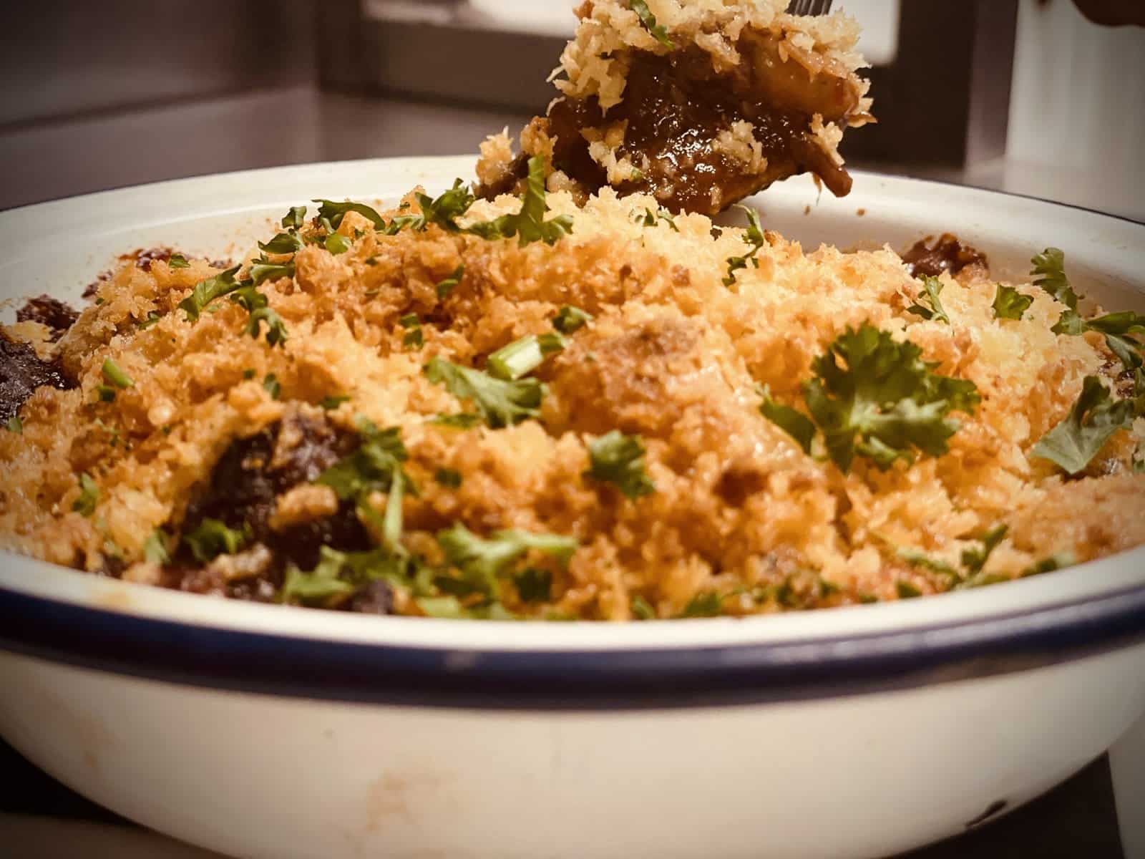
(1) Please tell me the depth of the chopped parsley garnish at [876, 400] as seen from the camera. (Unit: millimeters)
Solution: 307mm
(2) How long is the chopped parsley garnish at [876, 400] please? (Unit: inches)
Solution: 1.5in
